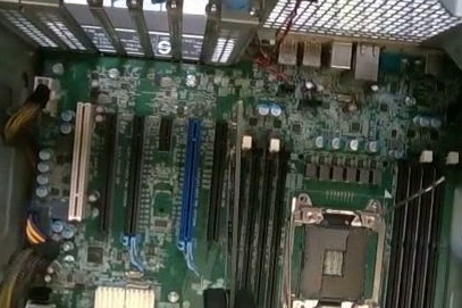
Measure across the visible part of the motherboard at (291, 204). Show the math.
Physical size ≈ 32.2 cm
Endpoints: (31, 208), (448, 202)
Apparent size = √((448 - 31)² + (208 - 202)²) = 417 px
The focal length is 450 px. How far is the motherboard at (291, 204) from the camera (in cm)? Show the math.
Depth = focal length · physical size / apparent size = 450 · 32.2 / 417 = 34.7 cm
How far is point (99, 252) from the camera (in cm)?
34.0
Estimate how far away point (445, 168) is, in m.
0.34
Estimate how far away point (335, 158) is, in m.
0.34
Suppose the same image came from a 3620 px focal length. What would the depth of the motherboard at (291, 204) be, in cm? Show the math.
Depth = focal length · physical size / apparent size = 3620 · 32.2 / 417 = 279.5 cm
